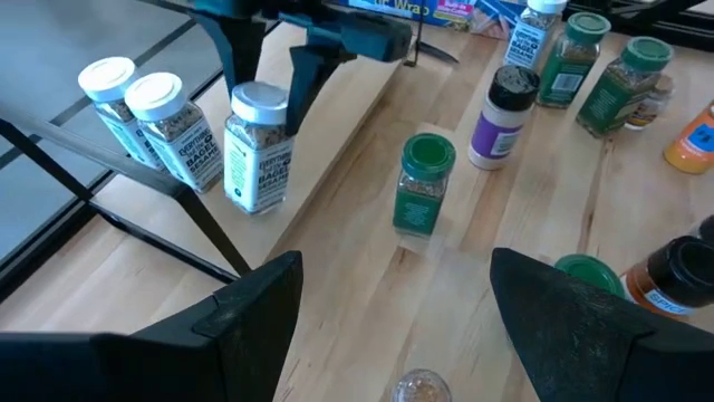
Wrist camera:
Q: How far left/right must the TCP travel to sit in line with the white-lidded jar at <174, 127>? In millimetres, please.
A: 162 mm to the left
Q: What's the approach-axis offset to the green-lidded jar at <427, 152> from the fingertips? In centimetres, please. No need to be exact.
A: roughly 20 cm
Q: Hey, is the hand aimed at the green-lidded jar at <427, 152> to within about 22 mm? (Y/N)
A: N
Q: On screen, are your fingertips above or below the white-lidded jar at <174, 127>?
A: below
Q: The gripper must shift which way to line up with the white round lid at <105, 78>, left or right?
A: left
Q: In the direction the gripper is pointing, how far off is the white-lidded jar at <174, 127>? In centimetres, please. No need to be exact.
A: roughly 20 cm
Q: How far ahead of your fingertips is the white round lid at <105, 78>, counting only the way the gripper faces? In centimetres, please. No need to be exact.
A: roughly 22 cm
